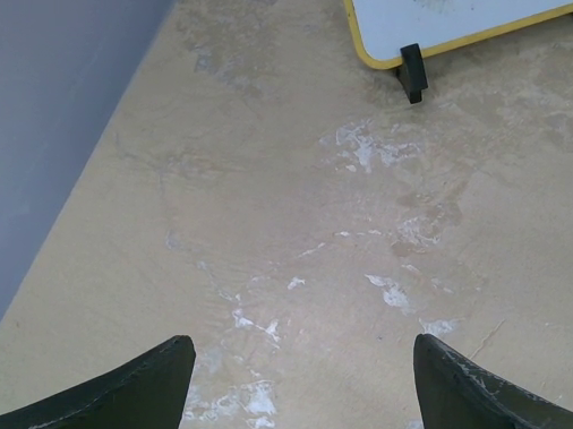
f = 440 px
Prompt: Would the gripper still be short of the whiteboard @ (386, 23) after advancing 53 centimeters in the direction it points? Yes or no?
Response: No.

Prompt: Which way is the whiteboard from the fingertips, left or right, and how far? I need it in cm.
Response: Maybe 5.3 centimeters right.

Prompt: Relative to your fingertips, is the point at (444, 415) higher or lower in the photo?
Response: In the photo, the point at (444, 415) appears lower than the fingertips.

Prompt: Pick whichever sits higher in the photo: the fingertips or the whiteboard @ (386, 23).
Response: The whiteboard @ (386, 23) is higher in the photo.

